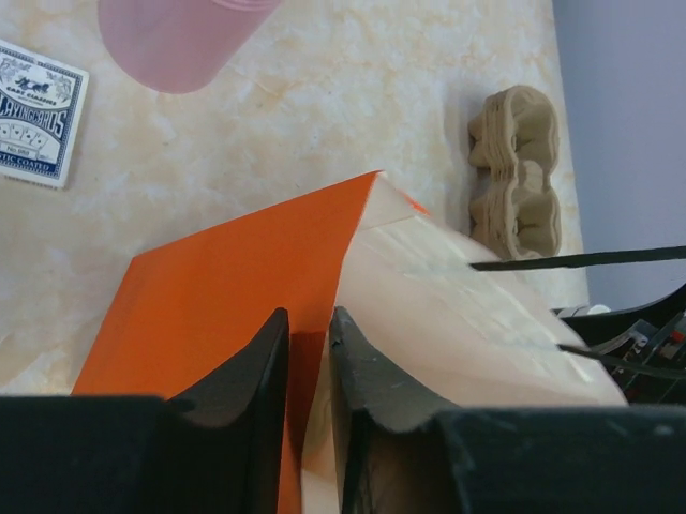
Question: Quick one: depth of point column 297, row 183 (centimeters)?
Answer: 45.3 cm

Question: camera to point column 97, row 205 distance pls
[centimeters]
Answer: 34.2 cm

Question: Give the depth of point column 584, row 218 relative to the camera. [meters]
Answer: 0.824 m

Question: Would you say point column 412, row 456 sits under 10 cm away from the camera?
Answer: yes

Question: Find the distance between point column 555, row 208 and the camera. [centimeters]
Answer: 58.7 cm

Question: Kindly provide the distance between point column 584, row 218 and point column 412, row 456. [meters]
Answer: 0.884 m

